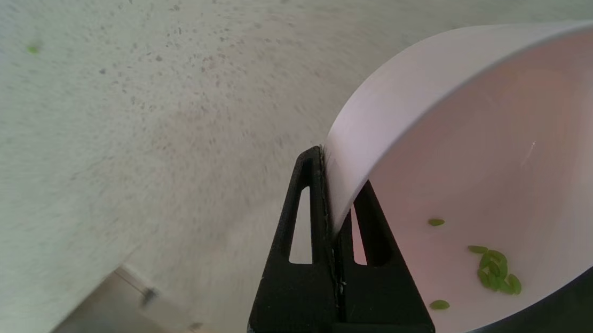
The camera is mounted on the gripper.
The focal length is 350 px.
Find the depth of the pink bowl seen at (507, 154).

Looks like 15.2cm.

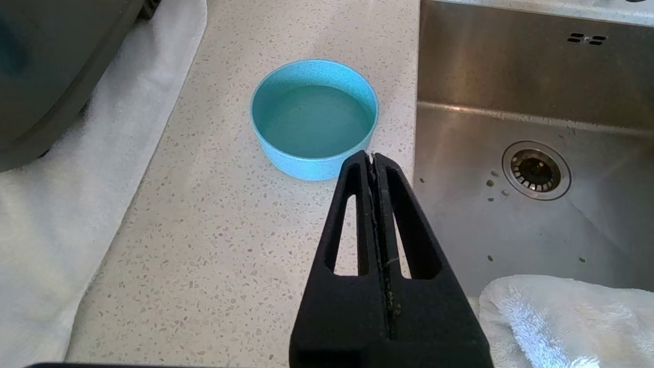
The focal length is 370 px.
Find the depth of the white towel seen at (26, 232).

Looks like 31.9cm.

